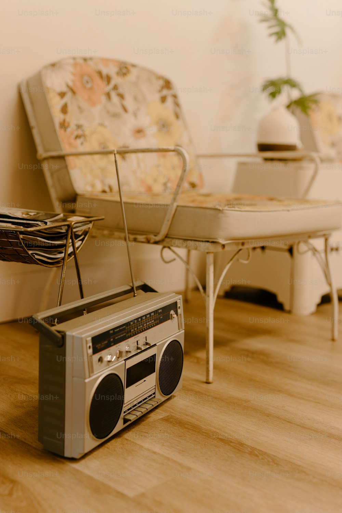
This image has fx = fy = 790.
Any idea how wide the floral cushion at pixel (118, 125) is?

roughly 0.53m

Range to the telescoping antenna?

roughly 1.64m

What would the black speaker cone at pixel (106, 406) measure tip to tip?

roughly 0.12m

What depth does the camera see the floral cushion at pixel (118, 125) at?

roughly 2.21m

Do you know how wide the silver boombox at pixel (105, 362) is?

roughly 0.36m

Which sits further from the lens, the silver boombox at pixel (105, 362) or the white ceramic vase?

the white ceramic vase

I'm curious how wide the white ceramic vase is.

roughly 0.15m

